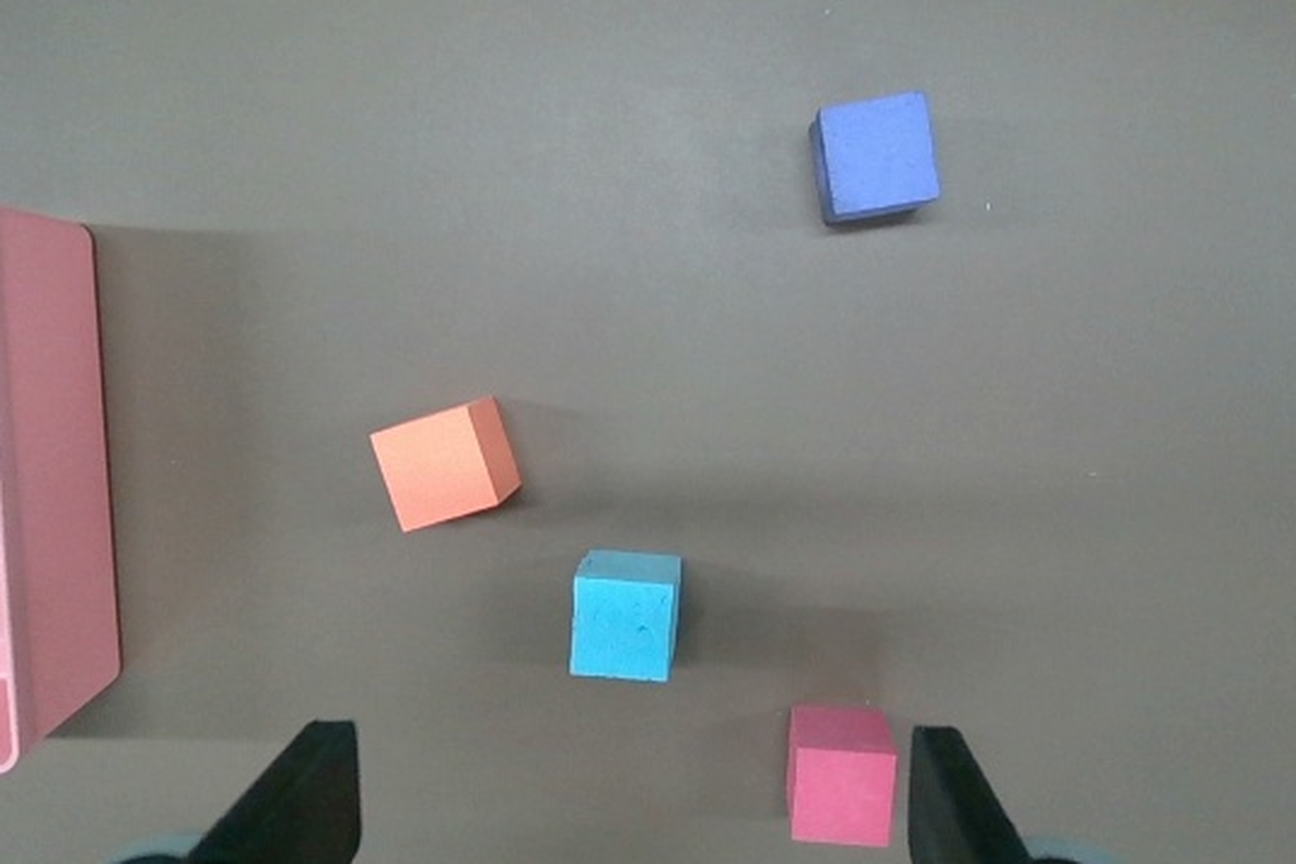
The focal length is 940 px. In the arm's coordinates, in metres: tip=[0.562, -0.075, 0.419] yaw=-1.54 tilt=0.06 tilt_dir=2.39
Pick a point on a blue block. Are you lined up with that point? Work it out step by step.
Blue block: at (623, 590)
Spot straight below the gripper: (712, 402)
Offset right in the image ≈ -0.050 m
Offset up in the image ≈ -0.100 m
Image right, in the arm's axes = (cos(yaw), sin(yaw)) = (cos(-1.54), sin(-1.54)) = (0.031, -1.000)
Image up, in the arm's axes = (-sin(yaw), cos(yaw)) = (1.000, 0.031)
Move = offset right × image right + offset up × image up = -0.050 × (0.031, -1.000) + (-0.100) × (1.000, 0.031) = (-0.102, 0.047) m
Target = tip + move = (0.562, -0.075) + (-0.102, 0.047) = (0.460, -0.028) m
Length of the move = √((-0.102)² + 0.047²) = 0.112 m
Lined up (within 0.02 m)? 0.112 ≥ 0.02, so no
